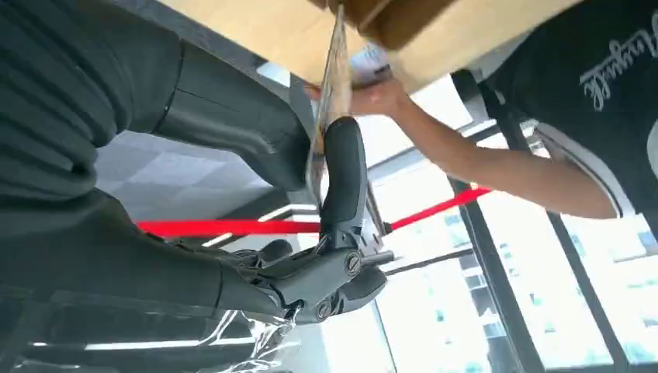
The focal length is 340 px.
<question>Is the surface at [172, 230] more remote from the camera than the surface at [395, 280]?</question>
<answer>No</answer>
<question>Estimate the distance from the camera to the surface at [164, 227].</question>
<answer>0.798 meters</answer>
<question>what is distance of the surface at [234, 228] to the camera</question>
<answer>0.976 meters</answer>
